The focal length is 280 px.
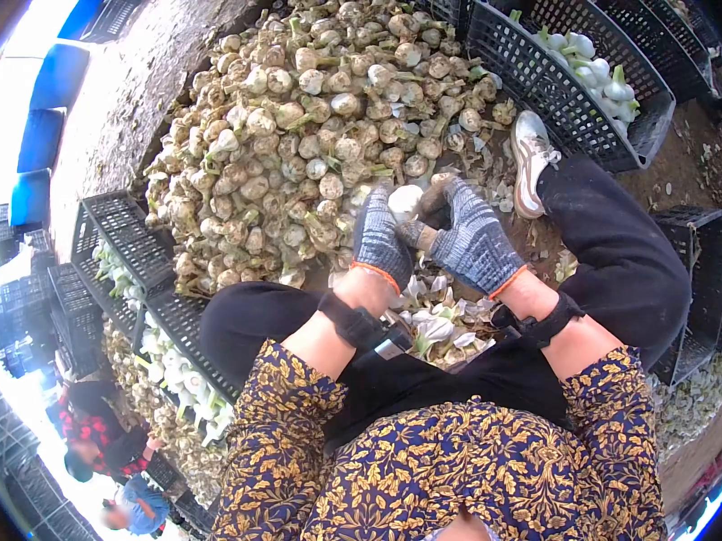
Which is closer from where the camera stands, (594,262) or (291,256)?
(594,262)

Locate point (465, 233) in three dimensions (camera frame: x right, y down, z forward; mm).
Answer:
(95, -34, 239)

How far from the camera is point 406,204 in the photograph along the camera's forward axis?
0.929 feet

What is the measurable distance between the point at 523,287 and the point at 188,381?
75.6 centimetres

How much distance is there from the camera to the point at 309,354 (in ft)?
0.842

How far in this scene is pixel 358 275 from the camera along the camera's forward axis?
0.870 ft

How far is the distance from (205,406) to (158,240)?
1.824 ft

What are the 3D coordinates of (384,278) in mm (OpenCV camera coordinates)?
(22, 8, 264)

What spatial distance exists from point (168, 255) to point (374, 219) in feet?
2.660

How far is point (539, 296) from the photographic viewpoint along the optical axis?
8.54 inches

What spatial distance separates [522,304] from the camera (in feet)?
0.733

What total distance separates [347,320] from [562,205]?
0.387 meters

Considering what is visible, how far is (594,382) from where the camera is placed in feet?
0.578

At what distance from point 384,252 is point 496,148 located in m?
0.475

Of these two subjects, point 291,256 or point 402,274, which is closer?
point 402,274

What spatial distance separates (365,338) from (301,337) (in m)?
0.064

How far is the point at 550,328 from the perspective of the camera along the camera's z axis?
0.212 m

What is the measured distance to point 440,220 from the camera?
0.947 feet

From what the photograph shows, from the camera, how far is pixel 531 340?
231 millimetres

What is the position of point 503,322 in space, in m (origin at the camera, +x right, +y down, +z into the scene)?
(0.163, 0.060, 0.285)
